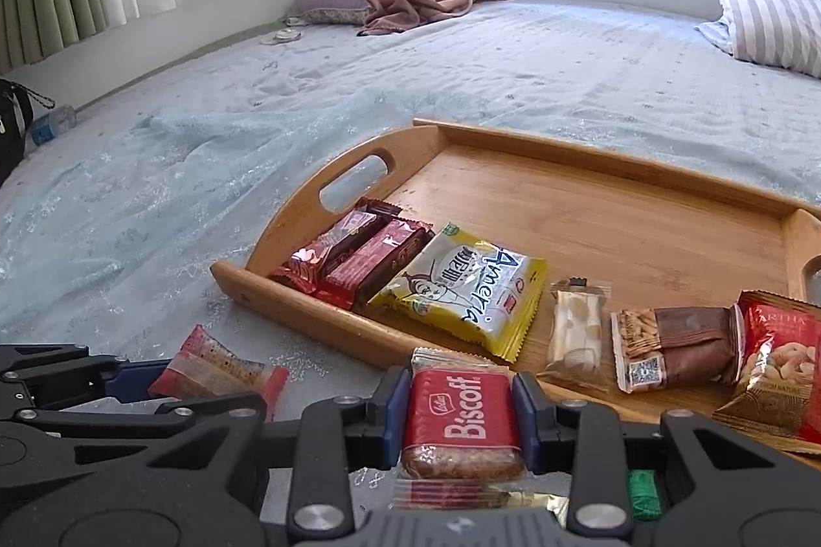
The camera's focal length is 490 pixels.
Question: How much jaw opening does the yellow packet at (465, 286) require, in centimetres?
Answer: 7.2 cm

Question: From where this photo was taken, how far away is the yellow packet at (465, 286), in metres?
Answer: 0.258 m

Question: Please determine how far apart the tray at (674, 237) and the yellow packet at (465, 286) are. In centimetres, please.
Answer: 15.8 cm

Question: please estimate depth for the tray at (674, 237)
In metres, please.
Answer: 0.313 m

